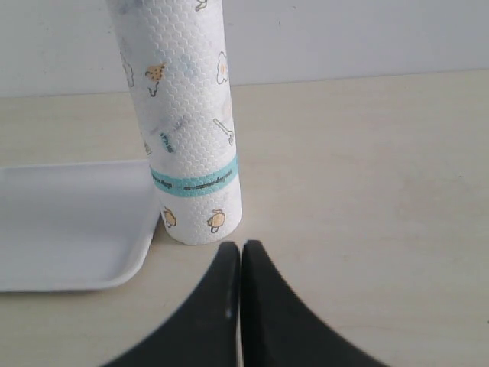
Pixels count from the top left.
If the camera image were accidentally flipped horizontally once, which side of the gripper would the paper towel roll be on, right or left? right
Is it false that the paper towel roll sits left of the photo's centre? no
